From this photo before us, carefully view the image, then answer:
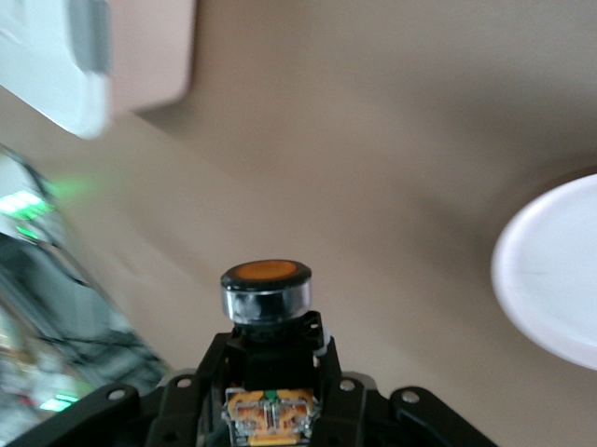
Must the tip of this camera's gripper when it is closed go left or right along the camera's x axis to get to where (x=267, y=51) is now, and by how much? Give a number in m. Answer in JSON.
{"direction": "left", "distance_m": 0.027}

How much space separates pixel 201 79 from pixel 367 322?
1.256 ft

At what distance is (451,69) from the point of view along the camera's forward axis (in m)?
0.309

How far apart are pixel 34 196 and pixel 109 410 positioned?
0.956 metres

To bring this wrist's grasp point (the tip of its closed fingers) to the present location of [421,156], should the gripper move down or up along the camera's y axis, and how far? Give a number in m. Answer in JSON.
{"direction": "up", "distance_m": 0.126}

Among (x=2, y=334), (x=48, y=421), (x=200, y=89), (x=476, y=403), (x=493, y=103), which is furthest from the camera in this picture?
(x=2, y=334)

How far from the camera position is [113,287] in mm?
861

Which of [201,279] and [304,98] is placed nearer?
[304,98]

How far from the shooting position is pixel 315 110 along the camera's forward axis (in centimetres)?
39.4

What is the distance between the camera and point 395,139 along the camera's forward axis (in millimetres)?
359

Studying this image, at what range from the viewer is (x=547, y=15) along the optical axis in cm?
26.3

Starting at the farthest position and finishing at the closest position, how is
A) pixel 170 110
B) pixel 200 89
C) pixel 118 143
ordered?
pixel 118 143, pixel 170 110, pixel 200 89

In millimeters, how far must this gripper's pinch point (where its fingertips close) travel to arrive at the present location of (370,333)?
334

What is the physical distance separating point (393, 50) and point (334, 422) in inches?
12.80

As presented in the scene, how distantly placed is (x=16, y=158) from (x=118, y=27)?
74.6cm

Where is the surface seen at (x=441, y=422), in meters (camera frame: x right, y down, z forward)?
(0.038, 0.054, 0.097)

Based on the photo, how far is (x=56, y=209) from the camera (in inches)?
34.32

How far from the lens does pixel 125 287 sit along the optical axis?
0.822 metres

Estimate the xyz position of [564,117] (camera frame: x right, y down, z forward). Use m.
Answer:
(0.206, -0.084, 0.279)

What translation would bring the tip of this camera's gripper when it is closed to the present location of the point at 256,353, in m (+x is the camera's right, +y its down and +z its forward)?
(-0.005, -0.014, -0.036)

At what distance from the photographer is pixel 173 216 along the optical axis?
61.6 centimetres

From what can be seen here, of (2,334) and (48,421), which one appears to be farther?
(2,334)

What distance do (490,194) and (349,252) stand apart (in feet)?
0.564

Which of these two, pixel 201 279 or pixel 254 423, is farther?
pixel 201 279

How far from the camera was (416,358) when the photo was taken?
445mm

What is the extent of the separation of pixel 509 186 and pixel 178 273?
22.06 inches

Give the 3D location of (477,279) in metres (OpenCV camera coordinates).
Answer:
(0.180, 0.056, 0.366)
